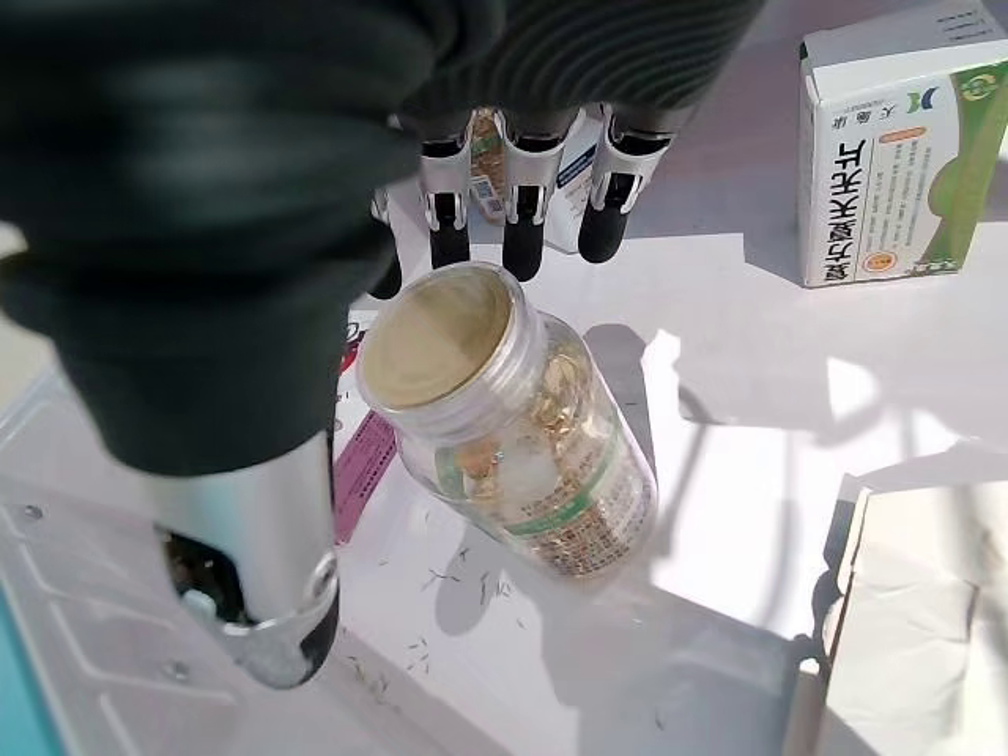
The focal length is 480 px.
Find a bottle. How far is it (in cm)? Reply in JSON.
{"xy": [492, 392], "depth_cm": 10.1}
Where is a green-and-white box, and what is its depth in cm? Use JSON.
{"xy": [904, 90], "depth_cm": 13.1}
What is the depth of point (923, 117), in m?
0.134
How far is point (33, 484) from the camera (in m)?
0.181
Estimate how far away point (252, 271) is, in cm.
4.9
